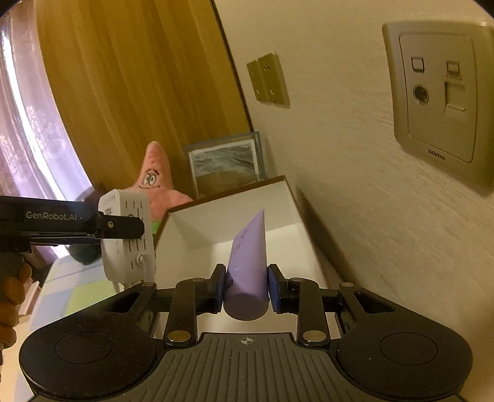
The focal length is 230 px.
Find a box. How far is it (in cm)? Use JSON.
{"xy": [196, 233], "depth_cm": 48.9}
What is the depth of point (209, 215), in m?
0.47
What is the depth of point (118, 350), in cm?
4.6
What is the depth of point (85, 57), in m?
0.40
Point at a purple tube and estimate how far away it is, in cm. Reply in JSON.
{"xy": [246, 302], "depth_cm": 10.7}
